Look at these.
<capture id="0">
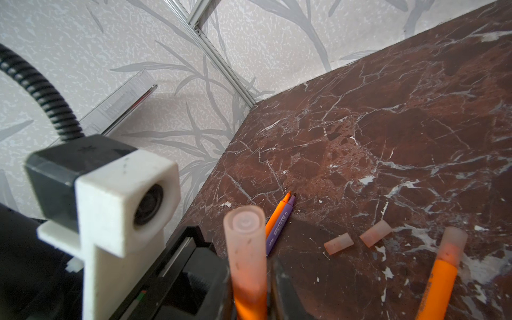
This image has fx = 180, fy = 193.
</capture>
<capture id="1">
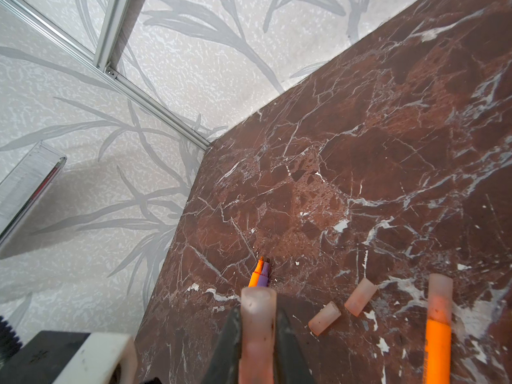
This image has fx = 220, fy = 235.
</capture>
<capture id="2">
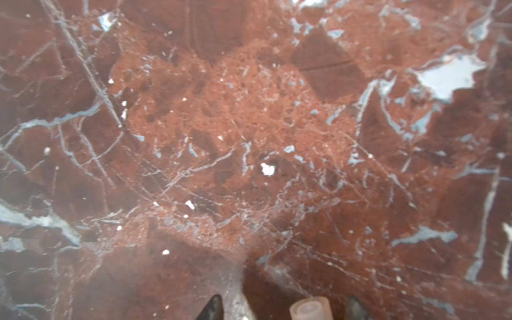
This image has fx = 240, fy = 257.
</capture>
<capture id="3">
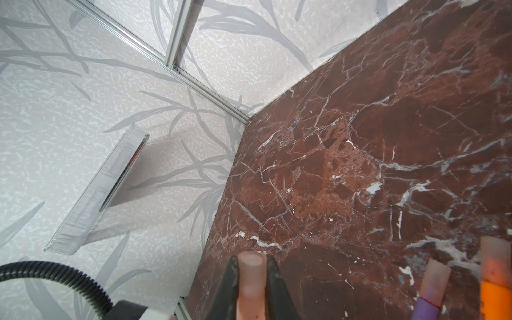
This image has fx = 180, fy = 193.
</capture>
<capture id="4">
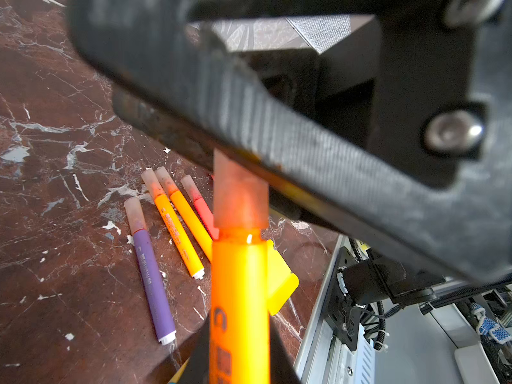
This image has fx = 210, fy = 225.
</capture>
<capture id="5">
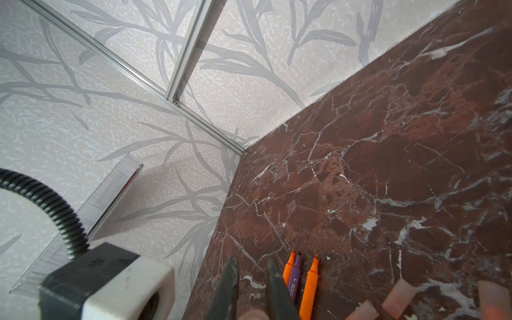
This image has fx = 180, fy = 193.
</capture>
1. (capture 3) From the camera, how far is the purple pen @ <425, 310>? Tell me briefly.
The camera is 0.167 m from the purple pen @ <425, 310>.
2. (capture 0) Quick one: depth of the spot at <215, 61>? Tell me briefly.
The depth is 0.783 m.
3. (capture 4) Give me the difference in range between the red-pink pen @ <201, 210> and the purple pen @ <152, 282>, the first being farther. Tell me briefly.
0.087 m.
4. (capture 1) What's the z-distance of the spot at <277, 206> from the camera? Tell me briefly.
About 0.389 m from the camera.
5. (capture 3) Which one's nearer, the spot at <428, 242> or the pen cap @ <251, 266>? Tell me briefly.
The pen cap @ <251, 266> is nearer the lens.
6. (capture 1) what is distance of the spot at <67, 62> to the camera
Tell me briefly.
Maybe 0.619 m.
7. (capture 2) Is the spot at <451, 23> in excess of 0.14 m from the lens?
No
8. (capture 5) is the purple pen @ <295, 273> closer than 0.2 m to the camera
No
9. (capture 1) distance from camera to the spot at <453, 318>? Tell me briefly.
The depth is 0.175 m.
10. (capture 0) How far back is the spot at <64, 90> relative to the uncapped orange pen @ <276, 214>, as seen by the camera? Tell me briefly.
About 0.168 m.
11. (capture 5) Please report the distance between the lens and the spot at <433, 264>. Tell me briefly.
I'd estimate 0.187 m.
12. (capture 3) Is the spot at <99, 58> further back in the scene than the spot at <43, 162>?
Yes
